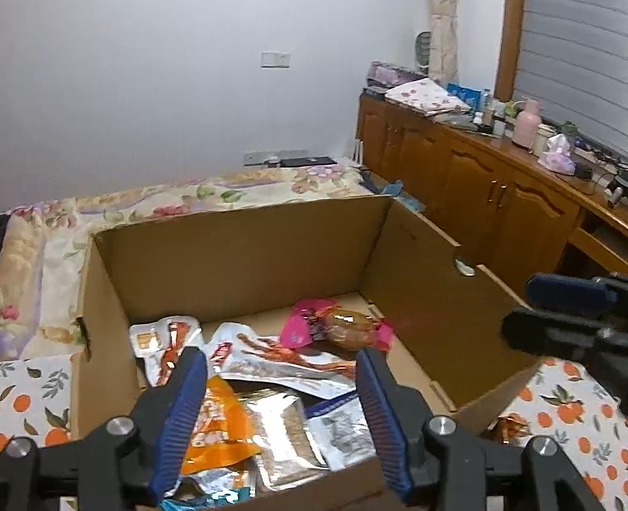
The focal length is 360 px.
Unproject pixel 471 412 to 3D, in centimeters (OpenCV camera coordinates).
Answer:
(9.3, 9.0, 18.2)

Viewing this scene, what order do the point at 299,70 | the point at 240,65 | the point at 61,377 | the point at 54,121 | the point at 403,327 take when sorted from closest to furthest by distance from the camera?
1. the point at 61,377
2. the point at 403,327
3. the point at 54,121
4. the point at 240,65
5. the point at 299,70

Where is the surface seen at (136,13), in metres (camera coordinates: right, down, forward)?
(-0.860, -1.237, 1.360)

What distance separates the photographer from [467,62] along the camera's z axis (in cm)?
179.3

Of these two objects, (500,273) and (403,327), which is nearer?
(403,327)

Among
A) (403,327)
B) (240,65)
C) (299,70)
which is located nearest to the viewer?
(403,327)

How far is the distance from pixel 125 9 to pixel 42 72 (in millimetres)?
537

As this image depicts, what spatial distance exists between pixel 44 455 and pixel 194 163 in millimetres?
2116

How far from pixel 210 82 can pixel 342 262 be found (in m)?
1.765

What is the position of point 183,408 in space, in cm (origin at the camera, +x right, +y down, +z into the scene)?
(-3.5, 4.1, 8.7)

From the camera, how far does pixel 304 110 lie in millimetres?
2112

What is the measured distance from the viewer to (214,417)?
251mm

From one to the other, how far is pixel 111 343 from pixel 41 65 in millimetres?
1891

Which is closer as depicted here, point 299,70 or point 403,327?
point 403,327

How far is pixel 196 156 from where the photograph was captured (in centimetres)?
197.0

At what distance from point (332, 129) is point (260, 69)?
0.640 meters

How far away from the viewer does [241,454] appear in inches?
9.05

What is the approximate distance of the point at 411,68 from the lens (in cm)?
221.1

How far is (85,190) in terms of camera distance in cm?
173.9

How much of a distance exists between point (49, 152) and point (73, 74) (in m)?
0.450

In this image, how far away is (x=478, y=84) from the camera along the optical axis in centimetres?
178.0

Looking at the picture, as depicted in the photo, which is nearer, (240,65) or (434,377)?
(434,377)

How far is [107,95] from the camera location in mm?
1532
